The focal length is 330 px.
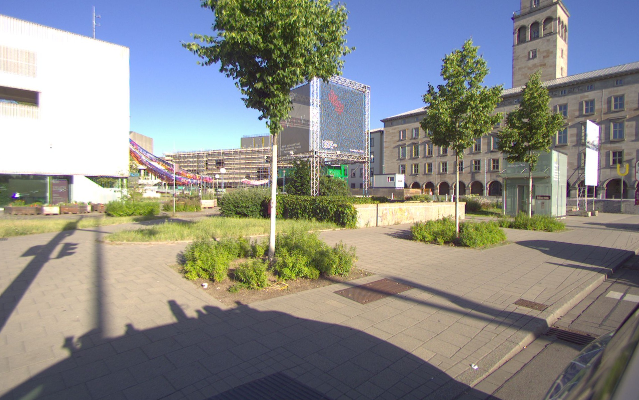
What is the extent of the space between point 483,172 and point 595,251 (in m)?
63.8

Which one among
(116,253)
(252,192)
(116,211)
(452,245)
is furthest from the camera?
(116,211)

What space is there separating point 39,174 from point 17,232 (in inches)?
718

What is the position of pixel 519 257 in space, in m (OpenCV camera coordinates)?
(4.58, 1.26, 7.68)

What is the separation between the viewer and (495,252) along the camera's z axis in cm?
827

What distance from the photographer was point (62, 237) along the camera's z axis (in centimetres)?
994

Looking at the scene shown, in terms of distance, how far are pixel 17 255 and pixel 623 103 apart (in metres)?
70.7

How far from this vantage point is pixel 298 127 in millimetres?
21830

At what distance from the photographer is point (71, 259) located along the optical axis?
6.55 m

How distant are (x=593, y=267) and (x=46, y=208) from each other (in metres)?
26.3

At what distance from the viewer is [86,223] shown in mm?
13925

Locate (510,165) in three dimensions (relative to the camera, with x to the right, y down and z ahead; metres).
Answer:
(12.56, -2.17, 22.03)

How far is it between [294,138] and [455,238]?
1427 cm

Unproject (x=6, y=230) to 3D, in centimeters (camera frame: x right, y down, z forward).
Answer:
(-1015, 93, 1065)

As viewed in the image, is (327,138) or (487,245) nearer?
(487,245)

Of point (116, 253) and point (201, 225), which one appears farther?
point (201, 225)

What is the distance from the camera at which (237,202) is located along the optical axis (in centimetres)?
1757

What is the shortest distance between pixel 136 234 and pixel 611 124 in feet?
222

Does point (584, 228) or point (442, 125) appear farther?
point (584, 228)

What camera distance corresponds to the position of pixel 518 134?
14.9m

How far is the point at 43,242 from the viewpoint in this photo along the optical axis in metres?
8.69

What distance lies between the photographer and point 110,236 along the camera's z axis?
919cm

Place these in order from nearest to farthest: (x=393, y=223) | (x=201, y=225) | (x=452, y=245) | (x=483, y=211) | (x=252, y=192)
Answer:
(x=452, y=245)
(x=201, y=225)
(x=393, y=223)
(x=252, y=192)
(x=483, y=211)
